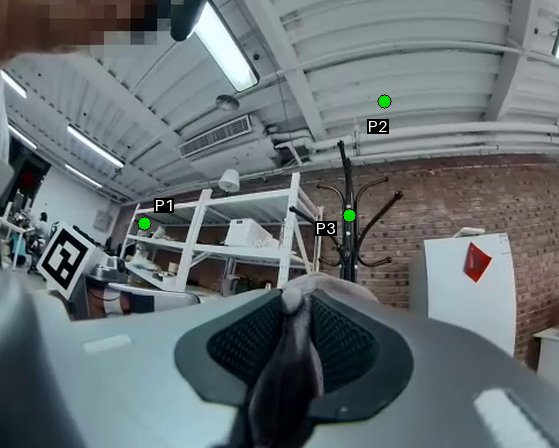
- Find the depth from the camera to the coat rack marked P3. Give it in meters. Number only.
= 0.54
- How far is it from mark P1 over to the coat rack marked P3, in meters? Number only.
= 3.93
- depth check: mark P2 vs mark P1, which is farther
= mark P1
